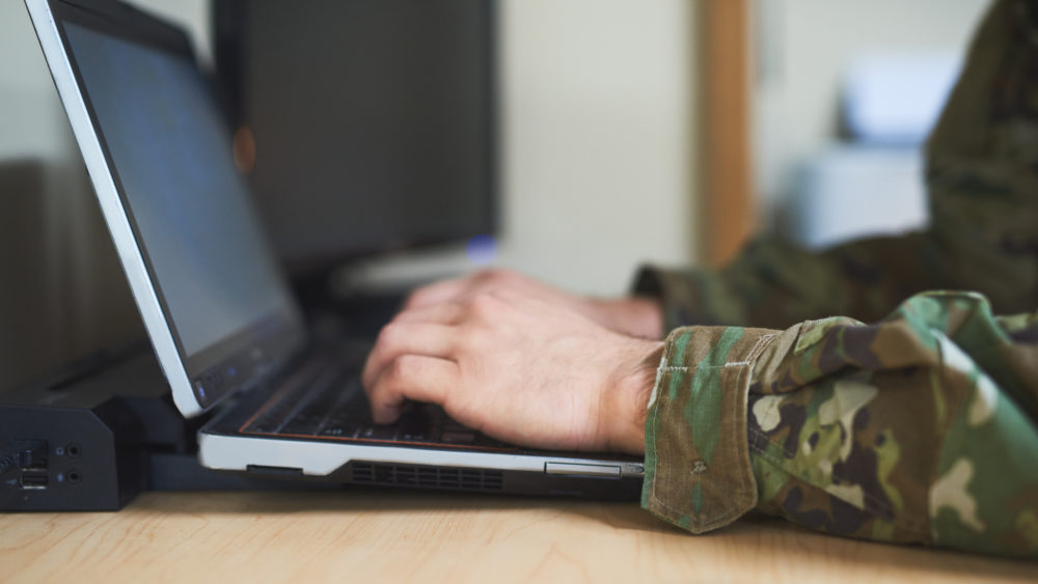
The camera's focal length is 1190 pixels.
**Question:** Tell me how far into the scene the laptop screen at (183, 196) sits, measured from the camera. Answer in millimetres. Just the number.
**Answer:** 666

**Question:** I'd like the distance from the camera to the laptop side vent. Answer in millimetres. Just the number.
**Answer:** 567

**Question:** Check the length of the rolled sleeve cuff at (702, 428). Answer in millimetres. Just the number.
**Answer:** 94

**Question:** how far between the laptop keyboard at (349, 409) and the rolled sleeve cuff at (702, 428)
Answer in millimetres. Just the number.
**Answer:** 204

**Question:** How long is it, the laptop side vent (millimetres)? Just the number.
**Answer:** 72

